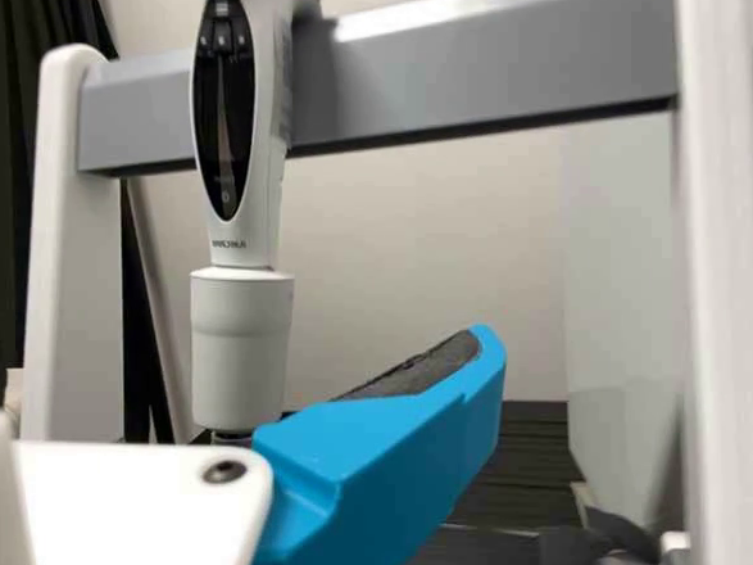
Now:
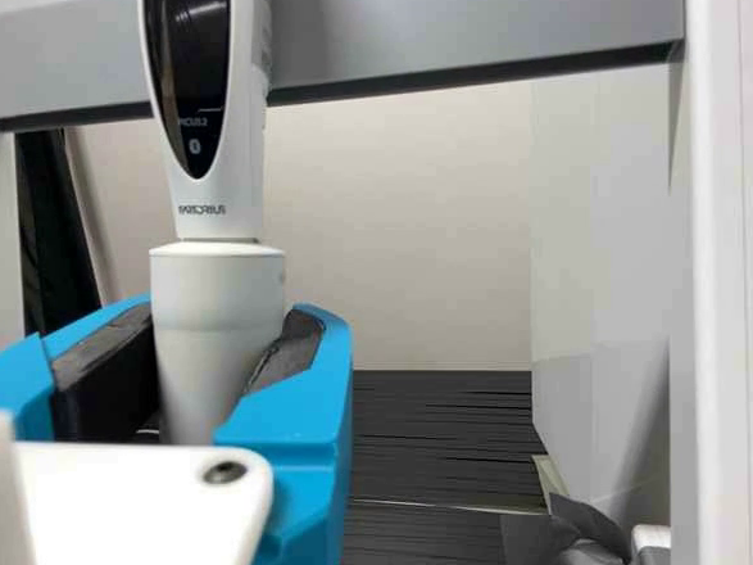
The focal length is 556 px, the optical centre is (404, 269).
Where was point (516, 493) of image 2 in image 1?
[555, 518]
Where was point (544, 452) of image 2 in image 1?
[581, 479]
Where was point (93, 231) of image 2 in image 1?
[150, 268]
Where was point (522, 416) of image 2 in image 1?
[559, 445]
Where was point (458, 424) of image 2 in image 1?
[496, 451]
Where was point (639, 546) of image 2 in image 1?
[666, 549]
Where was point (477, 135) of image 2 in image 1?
[510, 172]
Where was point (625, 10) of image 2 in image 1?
[629, 74]
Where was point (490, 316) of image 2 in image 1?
[526, 347]
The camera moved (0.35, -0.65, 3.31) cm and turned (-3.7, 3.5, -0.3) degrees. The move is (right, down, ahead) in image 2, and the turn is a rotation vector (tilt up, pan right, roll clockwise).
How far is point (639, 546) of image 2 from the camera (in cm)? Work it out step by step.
In image 1: (666, 549)
Lens distortion: small
Without the rotation = (666, 549) rotated by (3.7, -3.5, 0.3) degrees = (617, 500)
Shift in y = 500 - 546 = -46 px
Pixels from centre = 500 - 269 = 231 px
Depth = (focal length * move down - pixels from centre * move ahead) / shift = (556 * (-0.65) - 231 * 3.31) / (-46) = (-361.4 - 764.61) / (-46) = -1126.01 / (-46) = 24.5 cm
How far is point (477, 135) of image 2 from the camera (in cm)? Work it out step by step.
In image 1: (510, 172)
Lens distortion: small
Without the rotation = (510, 172) rotated by (3.7, -3.5, 0.3) degrees = (477, 136)
Shift in y = 136 - 135 = 1 px, too small to triangulate
Estimated depth ≈ 74.6 cm
